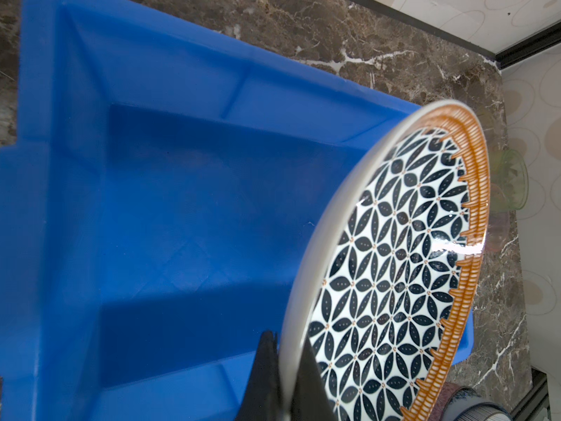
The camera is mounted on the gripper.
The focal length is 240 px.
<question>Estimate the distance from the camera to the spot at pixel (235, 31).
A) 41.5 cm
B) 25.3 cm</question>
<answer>B)</answer>
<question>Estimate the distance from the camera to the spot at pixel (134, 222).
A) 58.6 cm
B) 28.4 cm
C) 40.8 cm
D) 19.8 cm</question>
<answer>D)</answer>
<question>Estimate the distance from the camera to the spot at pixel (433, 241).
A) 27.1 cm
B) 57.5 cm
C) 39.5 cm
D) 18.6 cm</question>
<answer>D)</answer>
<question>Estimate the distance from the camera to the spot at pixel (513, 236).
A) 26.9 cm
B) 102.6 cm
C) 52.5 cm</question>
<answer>C)</answer>
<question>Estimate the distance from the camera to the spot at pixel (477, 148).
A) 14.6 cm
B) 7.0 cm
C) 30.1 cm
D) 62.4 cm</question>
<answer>A)</answer>
